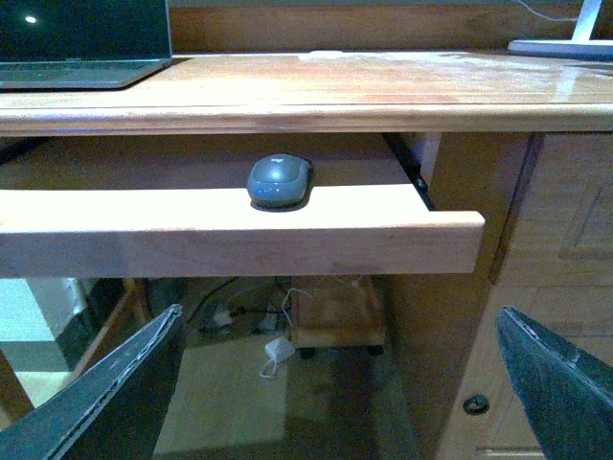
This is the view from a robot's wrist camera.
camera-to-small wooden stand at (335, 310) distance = 1063 millimeters
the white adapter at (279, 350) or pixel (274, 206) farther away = the white adapter at (279, 350)
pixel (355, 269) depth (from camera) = 293 millimeters
